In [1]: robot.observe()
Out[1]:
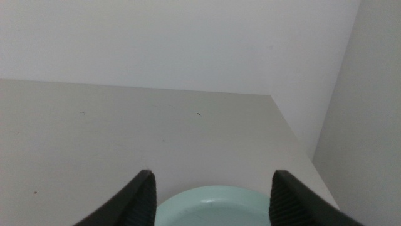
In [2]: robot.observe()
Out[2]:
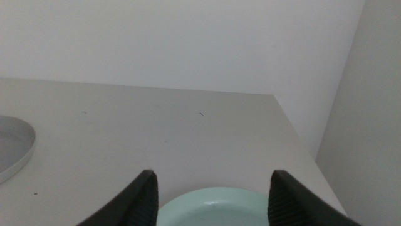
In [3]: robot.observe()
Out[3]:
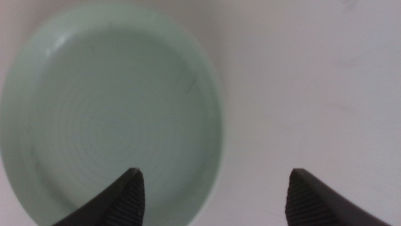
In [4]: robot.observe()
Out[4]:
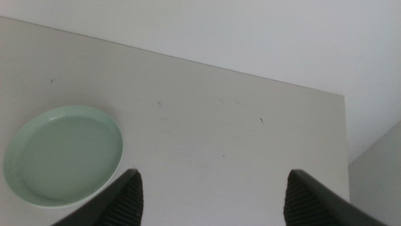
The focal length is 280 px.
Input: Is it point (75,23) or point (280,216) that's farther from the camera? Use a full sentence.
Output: Seen from the camera, of point (75,23) and point (280,216) the further one is point (75,23).
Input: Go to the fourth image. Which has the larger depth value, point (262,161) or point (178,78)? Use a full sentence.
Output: Measured from the camera, the farther of point (262,161) and point (178,78) is point (178,78).
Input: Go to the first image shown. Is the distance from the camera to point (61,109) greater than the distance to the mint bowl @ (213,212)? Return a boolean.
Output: true
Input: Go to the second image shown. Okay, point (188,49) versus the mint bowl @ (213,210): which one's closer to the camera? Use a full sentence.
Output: From the camera's viewpoint, the closer of point (188,49) and the mint bowl @ (213,210) is the mint bowl @ (213,210).
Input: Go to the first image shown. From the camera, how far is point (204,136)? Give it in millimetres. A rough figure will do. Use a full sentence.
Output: The camera is separated from point (204,136) by 480 millimetres.
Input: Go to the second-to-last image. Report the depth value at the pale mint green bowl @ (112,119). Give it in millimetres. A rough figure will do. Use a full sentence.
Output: The scene depth at the pale mint green bowl @ (112,119) is 223 millimetres.
